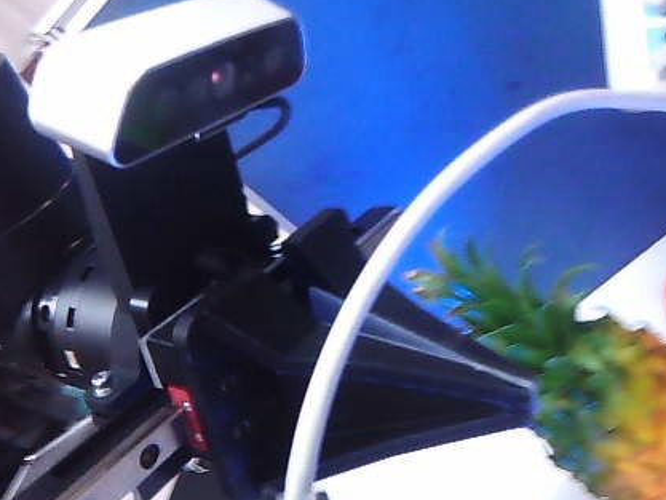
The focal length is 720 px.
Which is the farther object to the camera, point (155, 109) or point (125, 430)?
point (125, 430)

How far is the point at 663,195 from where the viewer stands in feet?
1.887

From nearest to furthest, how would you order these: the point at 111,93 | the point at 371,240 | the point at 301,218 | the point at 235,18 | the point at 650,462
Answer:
1. the point at 111,93
2. the point at 235,18
3. the point at 371,240
4. the point at 650,462
5. the point at 301,218

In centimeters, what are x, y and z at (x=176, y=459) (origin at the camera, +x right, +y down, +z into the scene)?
(-4.1, 5.5, 19.7)

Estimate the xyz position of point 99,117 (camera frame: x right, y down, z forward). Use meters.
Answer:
(-0.051, -0.029, 0.159)

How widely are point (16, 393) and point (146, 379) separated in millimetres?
3024

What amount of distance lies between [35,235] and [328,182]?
33.3 cm

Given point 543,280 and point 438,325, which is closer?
point 438,325

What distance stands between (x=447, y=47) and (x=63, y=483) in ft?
1.367

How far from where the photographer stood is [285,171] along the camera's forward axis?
55.1 cm

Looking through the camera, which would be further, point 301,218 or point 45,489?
point 301,218

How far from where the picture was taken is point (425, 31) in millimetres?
507

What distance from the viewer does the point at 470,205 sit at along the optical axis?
571mm

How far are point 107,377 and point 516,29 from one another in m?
0.410

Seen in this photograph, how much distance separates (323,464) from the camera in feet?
0.614

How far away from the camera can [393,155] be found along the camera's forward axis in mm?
549

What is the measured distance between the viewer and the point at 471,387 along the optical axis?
0.556 ft

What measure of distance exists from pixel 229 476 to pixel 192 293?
2.03 inches

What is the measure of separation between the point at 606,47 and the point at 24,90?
415mm

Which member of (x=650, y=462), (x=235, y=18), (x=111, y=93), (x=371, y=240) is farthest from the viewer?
(x=650, y=462)

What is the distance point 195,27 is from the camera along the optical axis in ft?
0.559

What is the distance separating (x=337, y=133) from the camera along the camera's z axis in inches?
21.22

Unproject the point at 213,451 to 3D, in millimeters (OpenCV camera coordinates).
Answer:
(-31, 52, 191)
